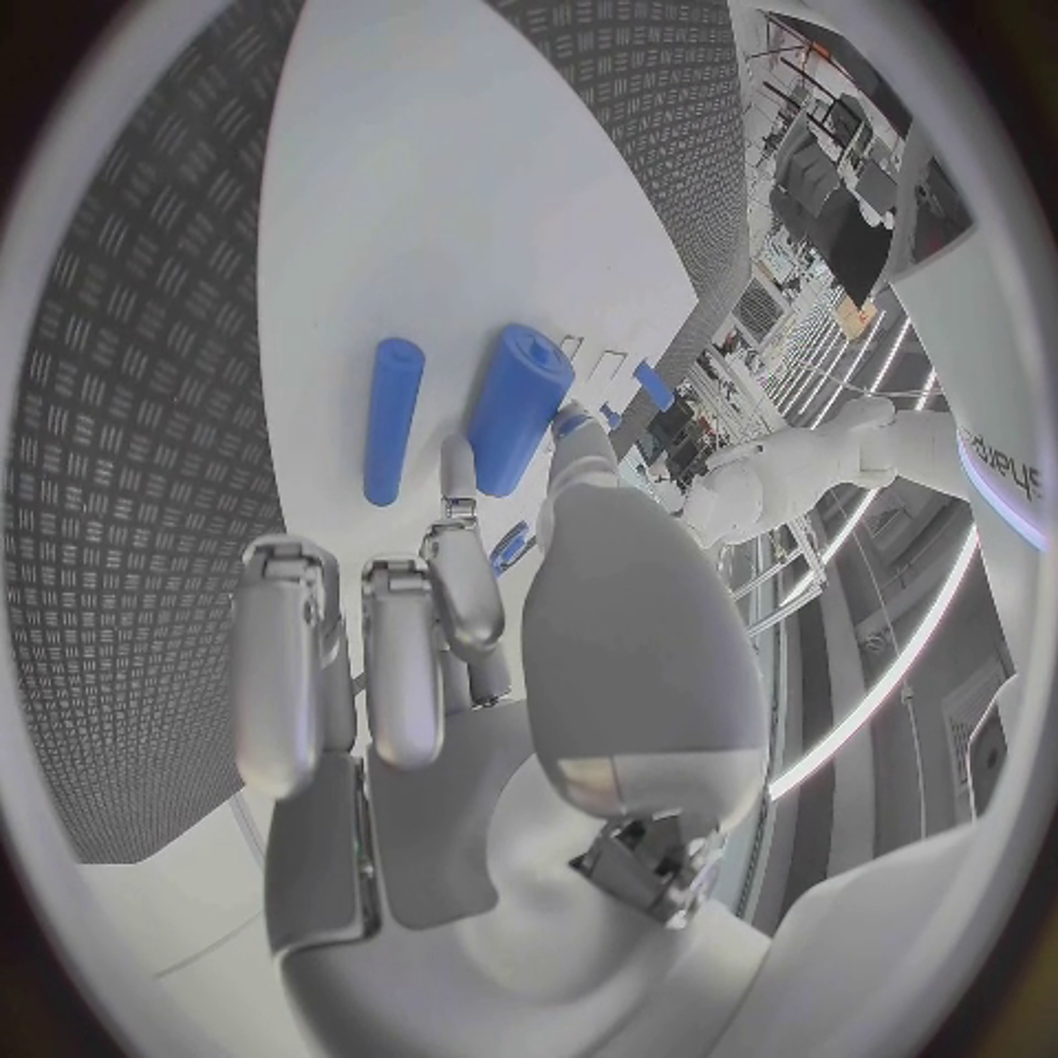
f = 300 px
**Question:** The length of the blue cylinder at pixel (397, 364) is what? Give it in inches.
**Answer:** 1.9 inches.

